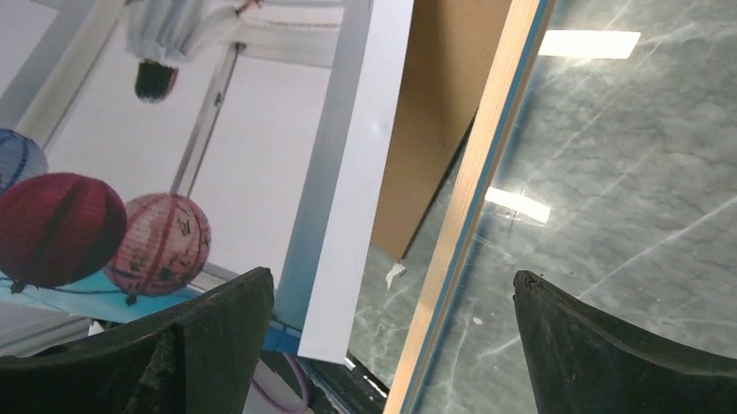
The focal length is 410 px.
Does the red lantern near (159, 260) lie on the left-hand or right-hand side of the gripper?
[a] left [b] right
a
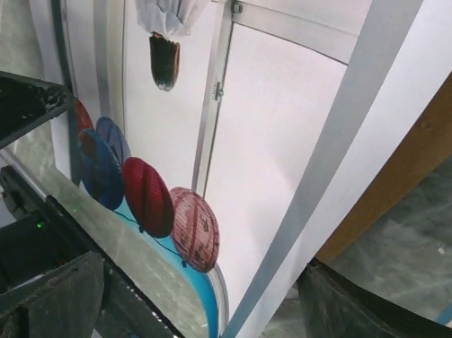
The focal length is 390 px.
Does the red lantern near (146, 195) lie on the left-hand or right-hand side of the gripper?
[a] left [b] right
a
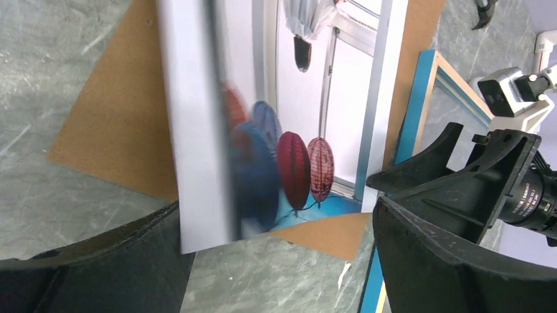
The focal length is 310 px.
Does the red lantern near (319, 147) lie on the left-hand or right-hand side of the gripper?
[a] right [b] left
a
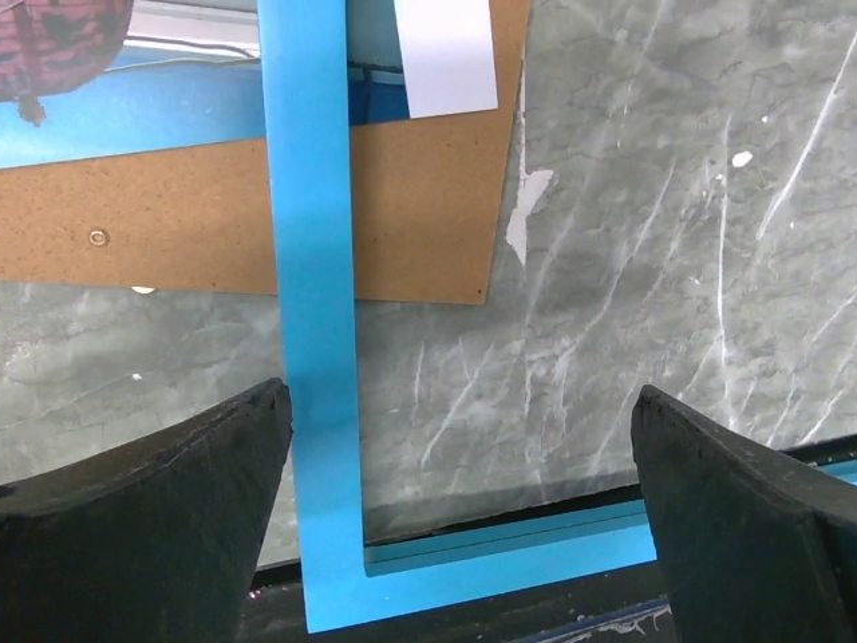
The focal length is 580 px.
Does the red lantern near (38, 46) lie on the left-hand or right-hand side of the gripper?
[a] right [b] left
b
